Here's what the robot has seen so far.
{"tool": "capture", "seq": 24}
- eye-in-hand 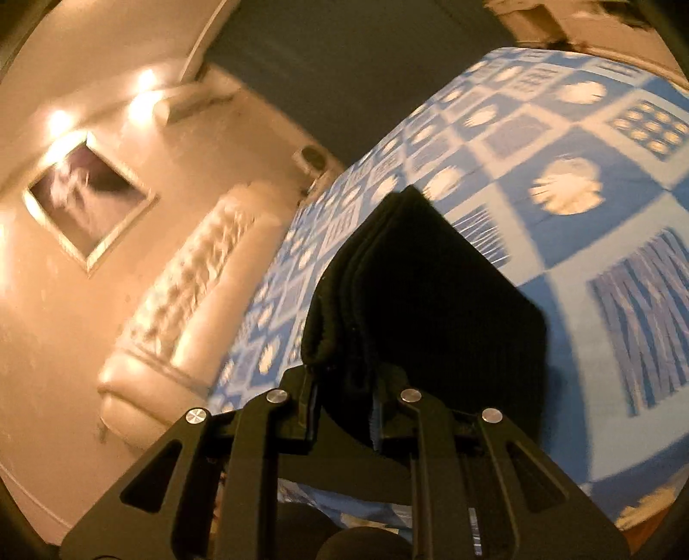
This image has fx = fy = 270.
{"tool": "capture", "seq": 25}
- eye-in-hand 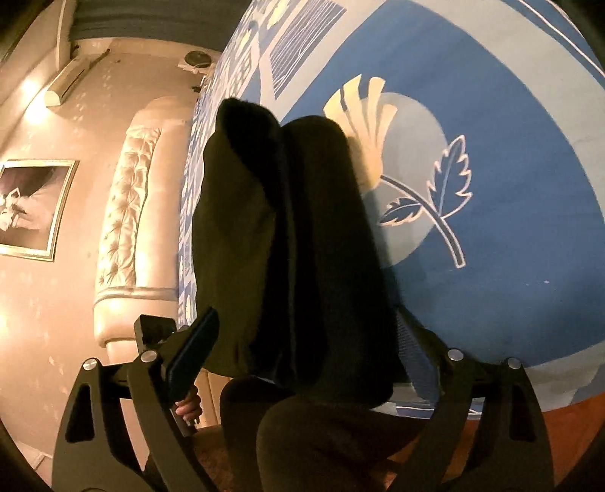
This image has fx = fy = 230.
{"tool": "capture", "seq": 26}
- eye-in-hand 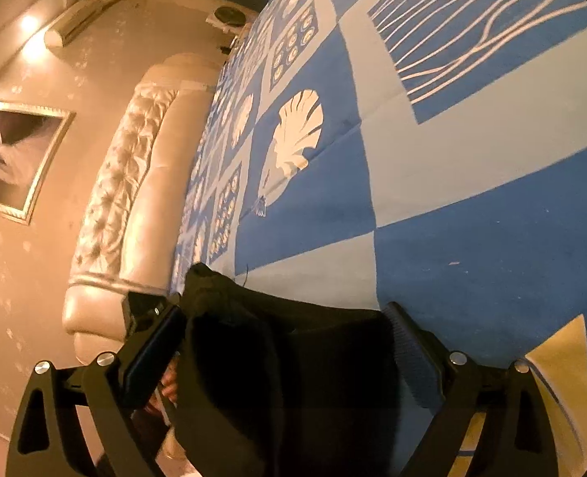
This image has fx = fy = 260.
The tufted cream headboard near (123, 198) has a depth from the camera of 43.2 inches.
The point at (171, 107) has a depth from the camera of 50.6 inches.
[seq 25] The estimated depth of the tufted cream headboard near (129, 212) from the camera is 44.8 inches.
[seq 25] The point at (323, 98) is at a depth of 6.7 inches.
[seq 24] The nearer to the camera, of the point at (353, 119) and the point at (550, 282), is the point at (550, 282).
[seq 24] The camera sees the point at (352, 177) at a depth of 56.1 inches.
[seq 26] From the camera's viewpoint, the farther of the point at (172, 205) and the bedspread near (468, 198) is the point at (172, 205).
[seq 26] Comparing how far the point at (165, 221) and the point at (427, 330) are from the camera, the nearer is the point at (427, 330).
